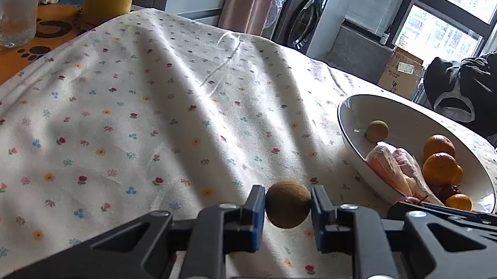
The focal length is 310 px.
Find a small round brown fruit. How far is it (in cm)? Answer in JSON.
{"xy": [287, 199], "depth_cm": 13.7}
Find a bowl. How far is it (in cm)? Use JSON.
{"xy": [411, 127], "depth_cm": 39.4}
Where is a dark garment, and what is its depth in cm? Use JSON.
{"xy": [488, 108], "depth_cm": 108.0}
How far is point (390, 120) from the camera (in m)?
0.390
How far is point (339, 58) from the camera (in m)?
2.892
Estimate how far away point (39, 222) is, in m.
0.139
